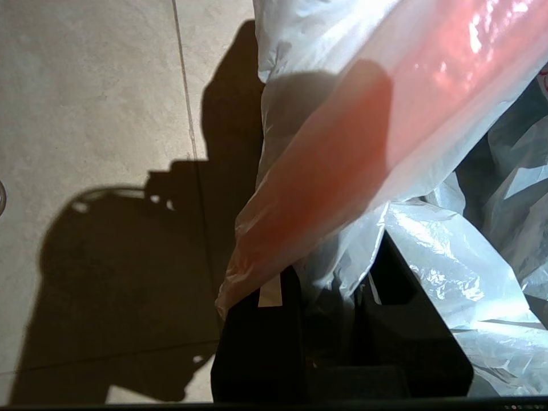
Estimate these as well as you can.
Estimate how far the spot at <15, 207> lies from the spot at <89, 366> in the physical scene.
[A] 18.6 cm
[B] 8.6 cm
[A] 18.6 cm
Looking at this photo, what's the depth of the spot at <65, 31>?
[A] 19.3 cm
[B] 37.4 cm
[B] 37.4 cm
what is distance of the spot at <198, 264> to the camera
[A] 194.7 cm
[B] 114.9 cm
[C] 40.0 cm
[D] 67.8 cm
[C] 40.0 cm
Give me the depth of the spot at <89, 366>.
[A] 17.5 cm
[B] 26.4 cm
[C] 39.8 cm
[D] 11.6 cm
[C] 39.8 cm
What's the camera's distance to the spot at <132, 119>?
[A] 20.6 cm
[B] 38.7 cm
[B] 38.7 cm
